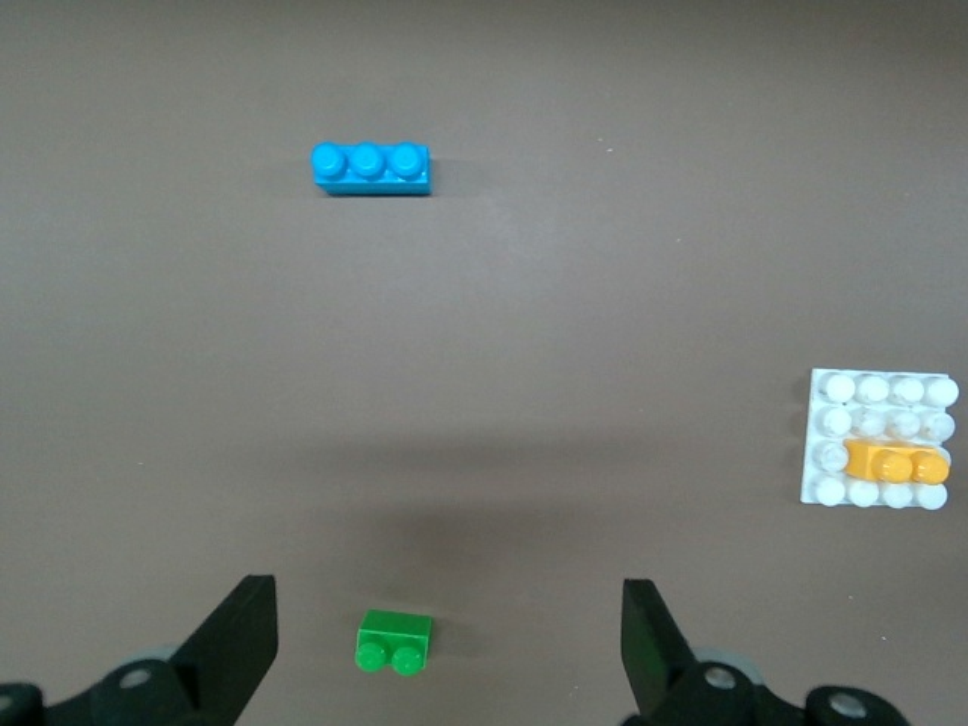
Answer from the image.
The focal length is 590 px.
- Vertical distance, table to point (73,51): 0.000 m.
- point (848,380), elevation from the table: 0.020 m.
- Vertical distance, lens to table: 0.536 m.
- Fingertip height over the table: 0.378 m.
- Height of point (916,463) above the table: 0.050 m.
